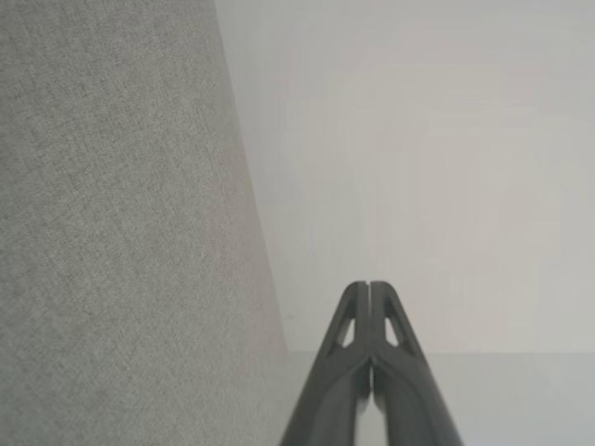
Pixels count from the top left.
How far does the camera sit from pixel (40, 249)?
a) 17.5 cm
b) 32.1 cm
a
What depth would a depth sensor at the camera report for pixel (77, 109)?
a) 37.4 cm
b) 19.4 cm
b
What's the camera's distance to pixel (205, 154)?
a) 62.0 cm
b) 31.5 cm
b
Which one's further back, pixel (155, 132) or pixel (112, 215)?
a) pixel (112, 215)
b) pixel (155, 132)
b
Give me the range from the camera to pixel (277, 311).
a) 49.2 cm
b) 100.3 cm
a
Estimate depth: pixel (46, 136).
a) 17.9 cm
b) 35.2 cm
a
